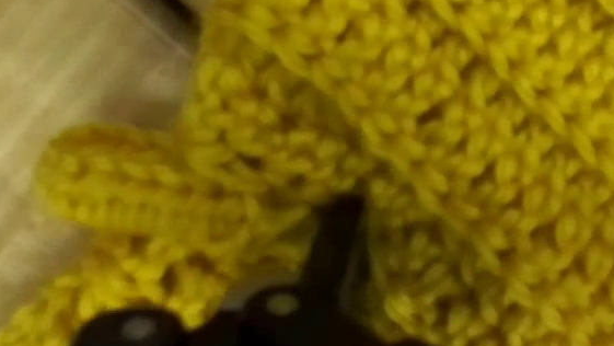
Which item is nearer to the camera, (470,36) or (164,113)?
(470,36)

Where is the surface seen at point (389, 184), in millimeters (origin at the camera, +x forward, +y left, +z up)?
(149, -15, -2)

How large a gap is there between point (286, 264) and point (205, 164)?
24mm

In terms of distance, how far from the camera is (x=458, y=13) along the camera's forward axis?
138 mm

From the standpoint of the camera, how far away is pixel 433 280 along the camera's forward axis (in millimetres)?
149

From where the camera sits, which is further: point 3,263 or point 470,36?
point 3,263

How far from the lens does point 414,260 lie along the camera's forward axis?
0.491 feet

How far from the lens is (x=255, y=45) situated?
0.147 meters

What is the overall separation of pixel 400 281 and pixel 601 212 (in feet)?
0.130

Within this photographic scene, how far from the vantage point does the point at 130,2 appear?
16.2 cm

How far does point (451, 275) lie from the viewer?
14.8 cm

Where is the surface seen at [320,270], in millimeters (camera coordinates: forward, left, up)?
(128, -2, -15)

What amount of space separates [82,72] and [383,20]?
0.203 ft

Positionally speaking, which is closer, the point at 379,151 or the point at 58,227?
the point at 379,151

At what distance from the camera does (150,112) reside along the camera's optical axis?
6.49 inches

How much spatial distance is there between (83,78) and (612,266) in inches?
4.24

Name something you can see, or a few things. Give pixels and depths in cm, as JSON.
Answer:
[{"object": "knit", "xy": [609, 22], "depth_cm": 13.7}]

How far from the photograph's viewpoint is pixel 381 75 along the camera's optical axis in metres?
0.142
